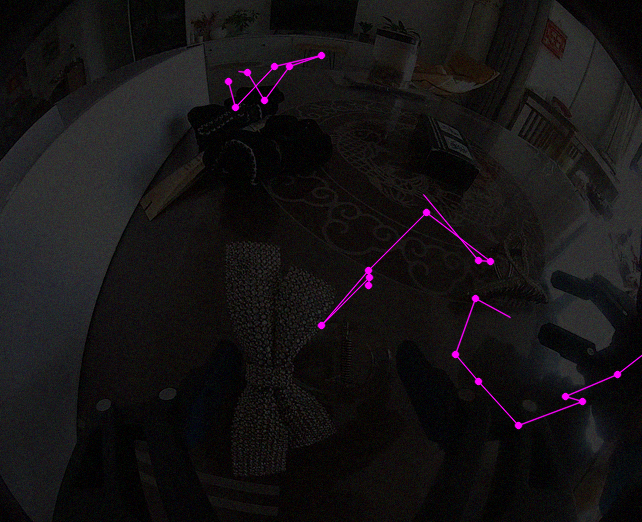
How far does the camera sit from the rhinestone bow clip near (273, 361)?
93 mm
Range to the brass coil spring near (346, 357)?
127 mm
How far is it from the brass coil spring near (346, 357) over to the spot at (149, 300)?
124 mm
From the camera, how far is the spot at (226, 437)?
100 mm
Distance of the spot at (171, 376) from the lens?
111 mm
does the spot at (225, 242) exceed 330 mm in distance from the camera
nope
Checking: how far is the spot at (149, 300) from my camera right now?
129 mm
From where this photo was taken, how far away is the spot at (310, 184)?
188 mm
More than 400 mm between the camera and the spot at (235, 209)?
nope
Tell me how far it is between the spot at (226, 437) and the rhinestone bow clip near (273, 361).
55 mm
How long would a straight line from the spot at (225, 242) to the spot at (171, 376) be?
91 mm
